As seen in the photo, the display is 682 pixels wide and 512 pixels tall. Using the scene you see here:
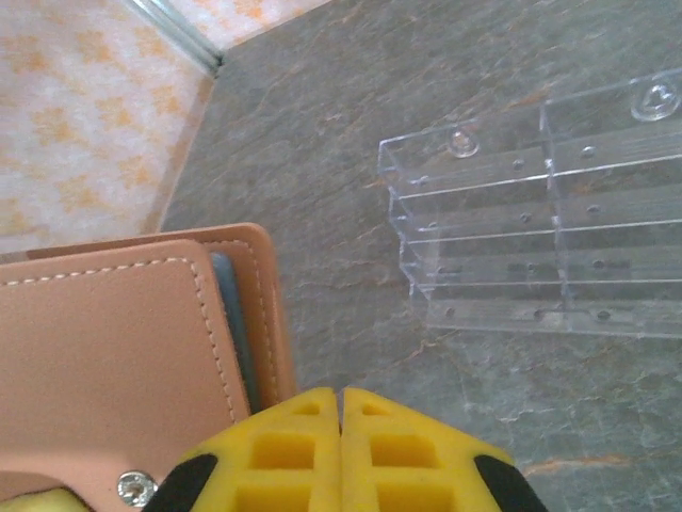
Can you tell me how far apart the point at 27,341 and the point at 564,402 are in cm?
26.6

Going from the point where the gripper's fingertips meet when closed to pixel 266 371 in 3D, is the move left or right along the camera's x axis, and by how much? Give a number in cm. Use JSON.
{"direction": "left", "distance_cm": 1.8}

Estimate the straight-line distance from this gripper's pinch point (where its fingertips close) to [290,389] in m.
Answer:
0.014

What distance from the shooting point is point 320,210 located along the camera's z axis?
432 mm

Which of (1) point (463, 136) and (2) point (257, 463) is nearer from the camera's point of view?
(2) point (257, 463)

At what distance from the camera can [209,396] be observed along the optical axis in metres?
0.084

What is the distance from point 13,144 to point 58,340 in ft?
2.033

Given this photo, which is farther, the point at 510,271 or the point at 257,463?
the point at 510,271

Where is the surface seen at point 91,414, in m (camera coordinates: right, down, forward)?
(-0.052, 0.033, 0.085)

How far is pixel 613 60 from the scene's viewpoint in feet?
1.023

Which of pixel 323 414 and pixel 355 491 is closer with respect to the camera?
pixel 355 491

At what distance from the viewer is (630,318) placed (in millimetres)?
244

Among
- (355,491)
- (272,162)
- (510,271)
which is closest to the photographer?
(355,491)

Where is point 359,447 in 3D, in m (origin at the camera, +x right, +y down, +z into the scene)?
(0.002, 0.031, 0.066)

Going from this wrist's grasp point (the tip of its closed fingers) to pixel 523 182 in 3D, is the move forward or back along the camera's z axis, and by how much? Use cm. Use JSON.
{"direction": "forward", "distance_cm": 15.4}

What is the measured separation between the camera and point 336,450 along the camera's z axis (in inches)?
2.57

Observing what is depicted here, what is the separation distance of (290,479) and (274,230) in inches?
16.21

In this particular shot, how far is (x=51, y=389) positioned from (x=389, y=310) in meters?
0.275

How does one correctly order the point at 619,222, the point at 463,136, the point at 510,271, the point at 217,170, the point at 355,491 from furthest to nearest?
1. the point at 217,170
2. the point at 510,271
3. the point at 463,136
4. the point at 619,222
5. the point at 355,491

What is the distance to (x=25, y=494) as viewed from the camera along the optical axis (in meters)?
0.091

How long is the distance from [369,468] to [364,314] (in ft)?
0.961

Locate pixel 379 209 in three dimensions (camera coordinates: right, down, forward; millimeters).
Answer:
(32, -40, 387)

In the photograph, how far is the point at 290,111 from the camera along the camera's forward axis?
53.4 cm

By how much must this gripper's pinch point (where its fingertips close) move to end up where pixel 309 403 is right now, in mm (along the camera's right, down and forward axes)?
(-7, -5, -11)

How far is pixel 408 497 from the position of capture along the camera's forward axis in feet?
0.194

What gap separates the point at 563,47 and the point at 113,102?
0.622m

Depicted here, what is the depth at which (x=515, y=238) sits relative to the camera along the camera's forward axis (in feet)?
0.851
